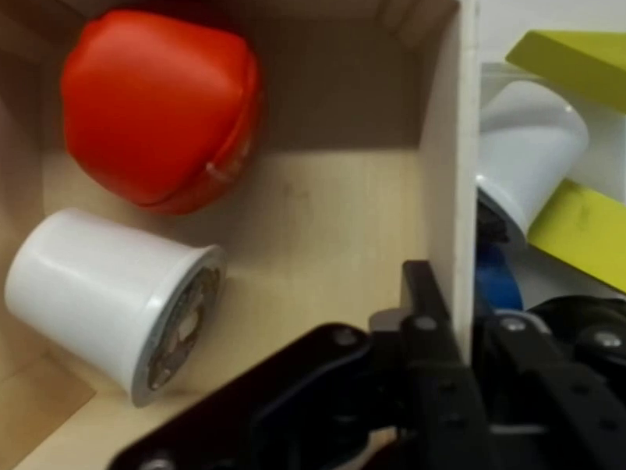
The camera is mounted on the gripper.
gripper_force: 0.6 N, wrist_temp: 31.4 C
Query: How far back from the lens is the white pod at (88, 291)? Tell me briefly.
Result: Depth: 151 mm.
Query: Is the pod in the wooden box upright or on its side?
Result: On its side
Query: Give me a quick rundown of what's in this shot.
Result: A wrist-camera view of a wooden box with a red ball-like object and a white pod inside, a black gripper at the box wall, and another white pod with yellow and blue items outside it.
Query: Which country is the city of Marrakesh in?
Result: Morocco
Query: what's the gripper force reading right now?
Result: The gripper force is 0.6 N.
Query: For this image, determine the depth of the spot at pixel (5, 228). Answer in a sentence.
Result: Its depth is about 173 mm.
